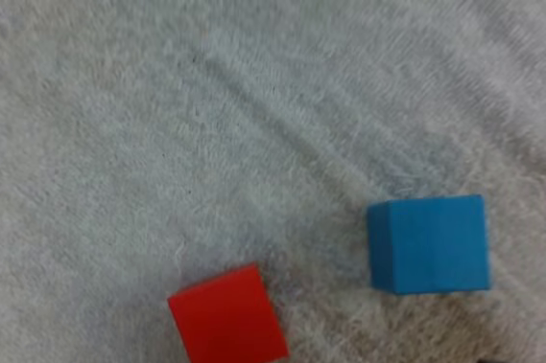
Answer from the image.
Q1. is the blue cube @ 427,244 over 7 cm wide
A1. no

Q2. If you measured straight from the blue cube @ 427,244 to the red cube @ 226,324 with a ruler, what would you get? Round it.
A2. ~8 cm

Q3. Depth reading at the blue cube @ 427,244? Round it.
A3. ~23 cm

